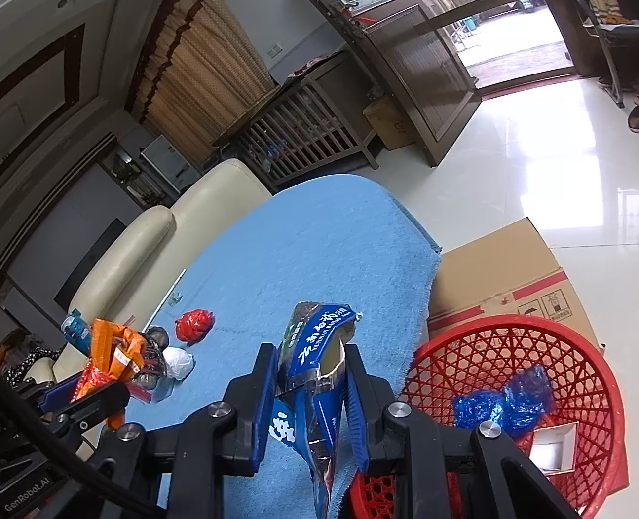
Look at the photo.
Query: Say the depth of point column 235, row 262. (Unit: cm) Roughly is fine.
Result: about 66 cm
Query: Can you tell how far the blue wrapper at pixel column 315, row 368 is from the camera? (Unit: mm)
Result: about 110 mm
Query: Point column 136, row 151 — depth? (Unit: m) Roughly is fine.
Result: about 4.10 m
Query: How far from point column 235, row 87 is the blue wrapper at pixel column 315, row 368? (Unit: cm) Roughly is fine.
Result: about 349 cm
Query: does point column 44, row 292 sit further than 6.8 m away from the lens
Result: no
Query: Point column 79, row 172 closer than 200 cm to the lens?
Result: no
